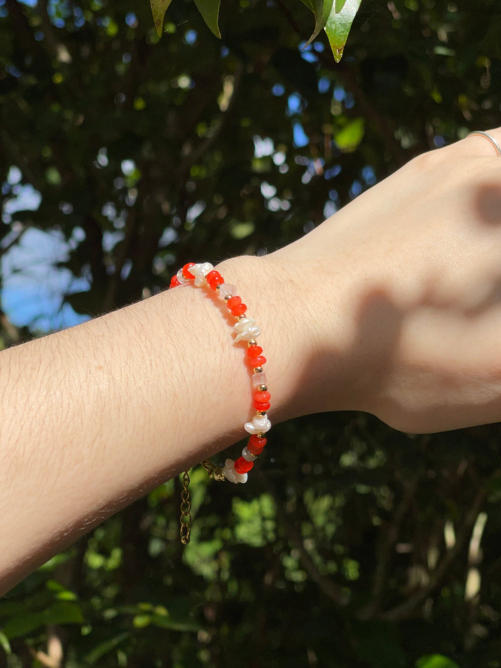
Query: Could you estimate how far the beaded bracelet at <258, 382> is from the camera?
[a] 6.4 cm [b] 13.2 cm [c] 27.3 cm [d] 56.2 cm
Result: [c] 27.3 cm
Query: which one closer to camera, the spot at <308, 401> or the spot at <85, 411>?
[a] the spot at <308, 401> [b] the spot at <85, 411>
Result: [b] the spot at <85, 411>
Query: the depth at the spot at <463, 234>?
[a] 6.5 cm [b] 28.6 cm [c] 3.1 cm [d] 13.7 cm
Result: [b] 28.6 cm
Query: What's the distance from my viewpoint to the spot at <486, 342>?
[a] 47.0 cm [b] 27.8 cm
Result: [b] 27.8 cm
